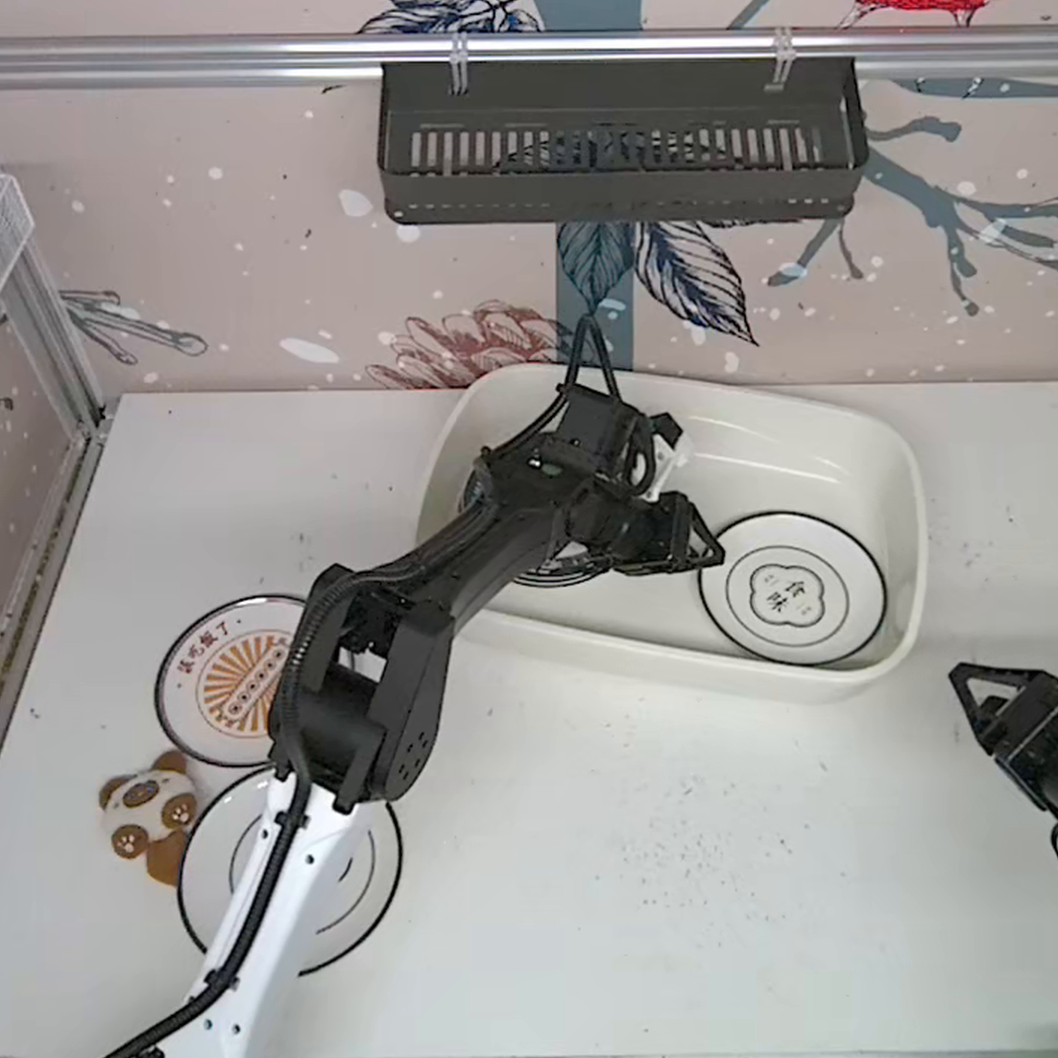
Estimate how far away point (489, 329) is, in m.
1.22
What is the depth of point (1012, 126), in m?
1.03
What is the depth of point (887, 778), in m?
0.96
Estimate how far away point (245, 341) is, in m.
1.22
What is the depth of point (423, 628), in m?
0.66
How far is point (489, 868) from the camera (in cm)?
89.4
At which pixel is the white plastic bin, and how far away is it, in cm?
(740, 438), 114.8 cm
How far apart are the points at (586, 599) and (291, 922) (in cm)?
45.7
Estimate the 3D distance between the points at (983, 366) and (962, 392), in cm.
3.7
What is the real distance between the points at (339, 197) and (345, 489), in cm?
30.2
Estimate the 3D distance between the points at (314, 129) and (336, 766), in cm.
62.2
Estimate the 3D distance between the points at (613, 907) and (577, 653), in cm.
20.6
